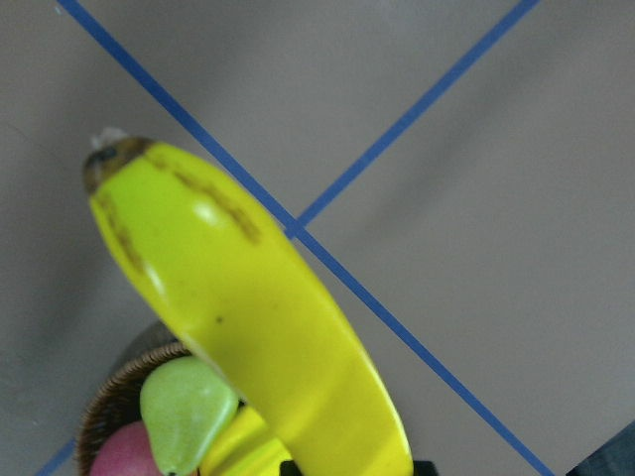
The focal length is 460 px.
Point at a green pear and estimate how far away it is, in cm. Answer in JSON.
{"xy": [189, 402], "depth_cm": 33.4}
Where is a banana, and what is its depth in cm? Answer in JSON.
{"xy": [201, 250], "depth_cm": 11.5}
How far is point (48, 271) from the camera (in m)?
0.372
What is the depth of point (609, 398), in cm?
47.7
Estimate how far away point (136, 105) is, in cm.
34.4
